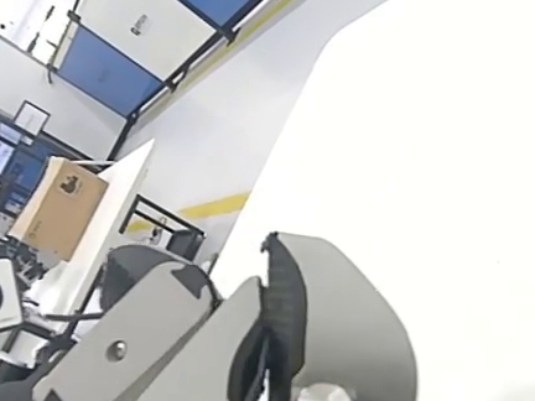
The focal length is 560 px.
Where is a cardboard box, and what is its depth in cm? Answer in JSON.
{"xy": [53, 220], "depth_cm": 167.4}
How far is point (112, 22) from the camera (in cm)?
423.2
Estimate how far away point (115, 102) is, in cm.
523.9
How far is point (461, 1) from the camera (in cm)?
45.6
